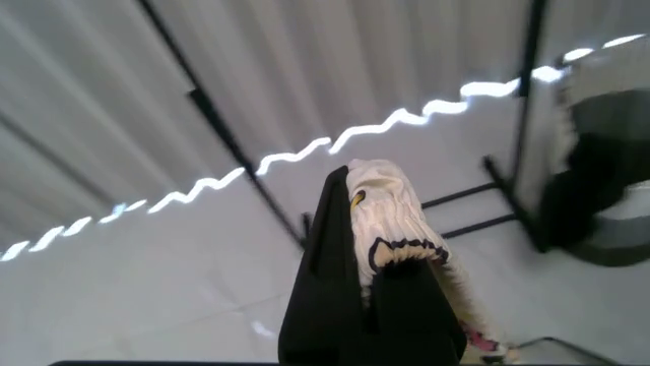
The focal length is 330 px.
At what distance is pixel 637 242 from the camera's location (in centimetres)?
73.3

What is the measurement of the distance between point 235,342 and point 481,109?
1338mm

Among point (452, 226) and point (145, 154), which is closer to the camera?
point (452, 226)

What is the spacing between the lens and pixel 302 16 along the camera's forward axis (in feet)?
3.986

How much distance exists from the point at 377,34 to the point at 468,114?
51.8 cm

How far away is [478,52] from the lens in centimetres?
142.9

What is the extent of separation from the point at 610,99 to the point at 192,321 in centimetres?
149.3

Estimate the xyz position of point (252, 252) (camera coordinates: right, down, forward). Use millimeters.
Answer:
(-271, 266, 1314)

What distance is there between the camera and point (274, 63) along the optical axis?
4.416 feet

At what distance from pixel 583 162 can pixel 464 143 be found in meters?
0.760

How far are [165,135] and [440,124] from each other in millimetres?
1242

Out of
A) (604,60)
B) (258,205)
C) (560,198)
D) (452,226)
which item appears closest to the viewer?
(560,198)

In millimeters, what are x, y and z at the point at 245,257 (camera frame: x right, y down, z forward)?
(-297, 285, 1306)

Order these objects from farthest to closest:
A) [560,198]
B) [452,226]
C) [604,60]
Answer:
1. [452,226]
2. [604,60]
3. [560,198]

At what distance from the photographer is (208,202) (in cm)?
153.8

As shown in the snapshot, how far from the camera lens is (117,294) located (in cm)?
135.5

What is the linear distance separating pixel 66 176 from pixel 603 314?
2096 mm

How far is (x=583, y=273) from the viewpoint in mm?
905

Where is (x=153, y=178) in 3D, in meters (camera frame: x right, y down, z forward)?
(-0.845, -0.040, 1.663)

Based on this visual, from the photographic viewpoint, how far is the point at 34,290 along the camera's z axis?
1495mm

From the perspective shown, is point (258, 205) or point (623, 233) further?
point (258, 205)

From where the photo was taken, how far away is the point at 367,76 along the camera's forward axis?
146.3 centimetres
